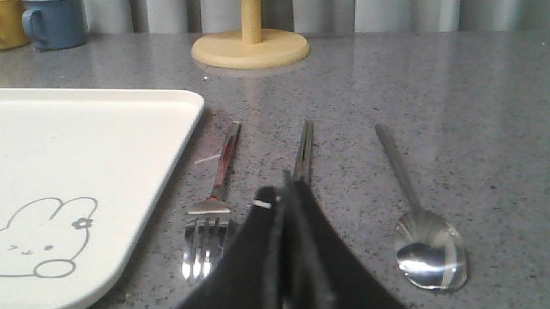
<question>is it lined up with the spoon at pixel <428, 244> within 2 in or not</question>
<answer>no</answer>
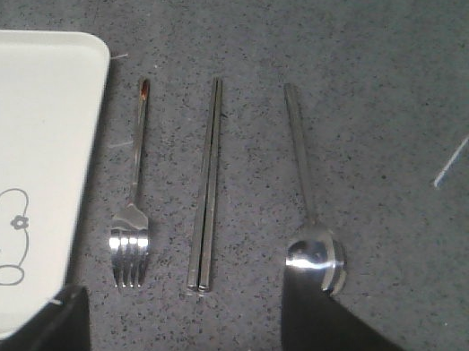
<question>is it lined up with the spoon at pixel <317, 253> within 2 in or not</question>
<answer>no</answer>
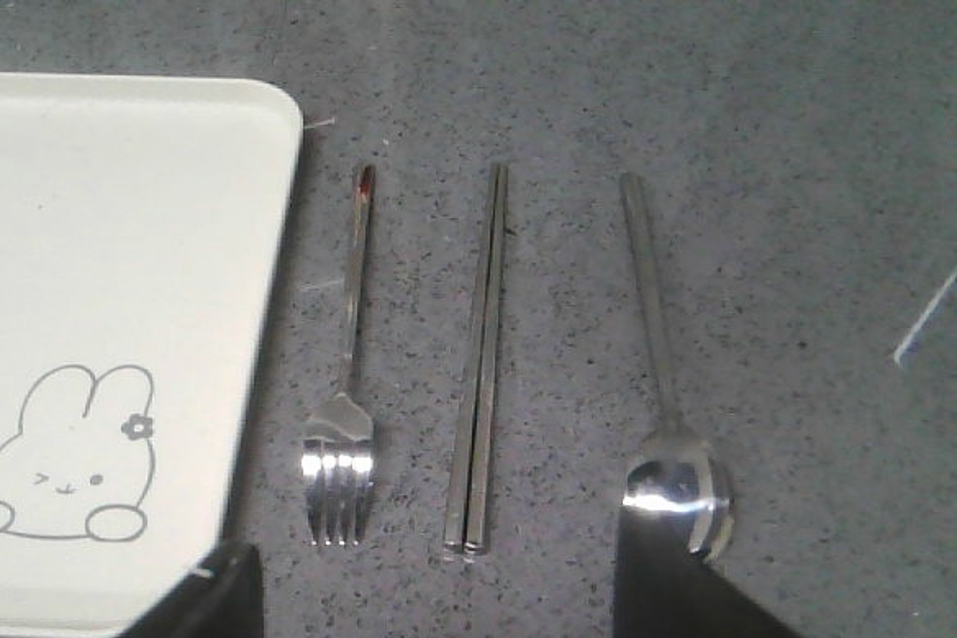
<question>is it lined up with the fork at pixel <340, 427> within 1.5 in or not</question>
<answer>no</answer>
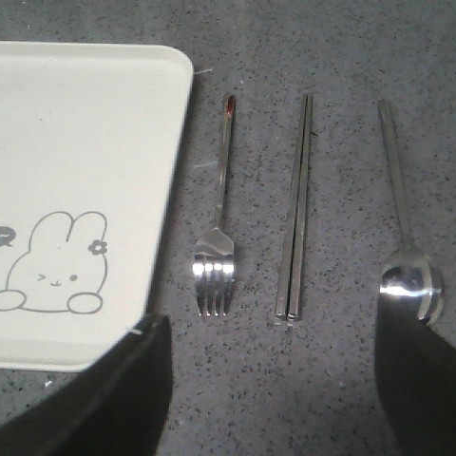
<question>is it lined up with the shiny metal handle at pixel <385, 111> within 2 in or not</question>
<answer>no</answer>
